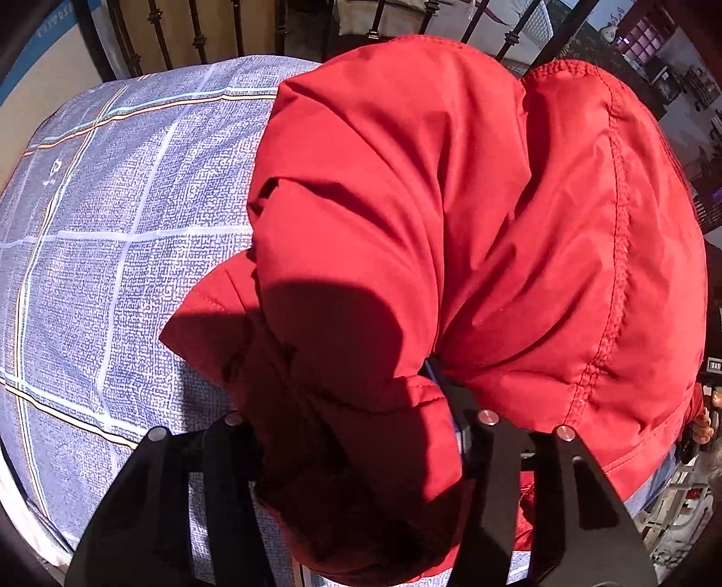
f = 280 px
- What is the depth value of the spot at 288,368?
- ~9.0 centimetres
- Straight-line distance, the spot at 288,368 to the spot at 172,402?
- ~12.9 centimetres
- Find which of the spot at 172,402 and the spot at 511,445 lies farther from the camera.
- the spot at 172,402
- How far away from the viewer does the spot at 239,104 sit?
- ~21.5 centimetres
